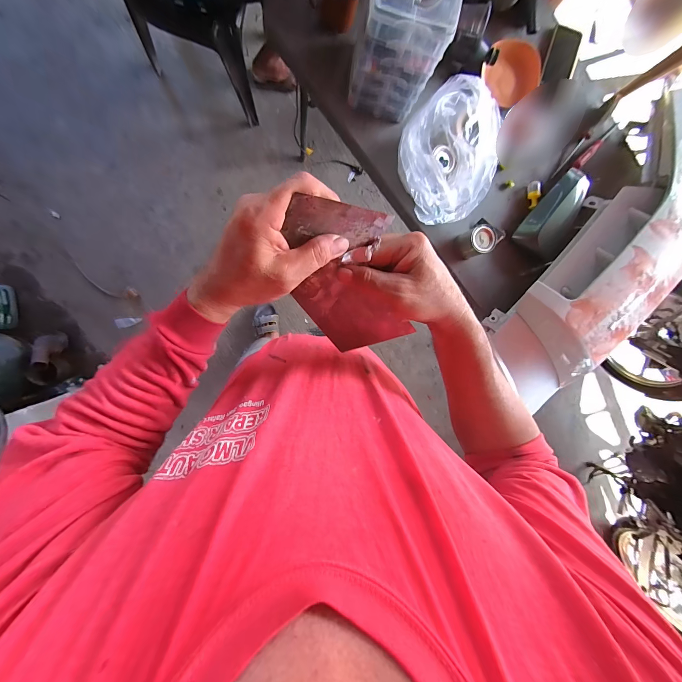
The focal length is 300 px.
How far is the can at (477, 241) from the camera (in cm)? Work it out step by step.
Edge pixels: (457, 246), (497, 234)
Real size ≈ 10.4 cm
Apparent size = √((497 − 457)² + (246 − 234)²) = 42 px
Distance = focal length × real size / apparent size = 300 × 10.4 / 42 = 74.3 cm
